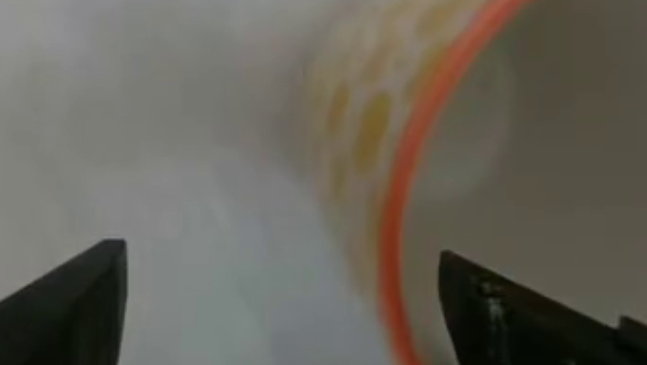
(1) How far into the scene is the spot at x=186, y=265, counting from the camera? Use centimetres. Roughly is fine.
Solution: 19 cm
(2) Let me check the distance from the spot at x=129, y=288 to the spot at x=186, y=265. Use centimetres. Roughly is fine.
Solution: 2 cm
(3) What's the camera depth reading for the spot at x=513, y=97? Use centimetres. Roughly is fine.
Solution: 20 cm
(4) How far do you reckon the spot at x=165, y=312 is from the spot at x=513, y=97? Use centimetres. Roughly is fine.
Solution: 13 cm
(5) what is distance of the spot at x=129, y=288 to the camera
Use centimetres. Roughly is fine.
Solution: 18 cm
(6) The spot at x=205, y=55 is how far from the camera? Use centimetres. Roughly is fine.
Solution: 17 cm
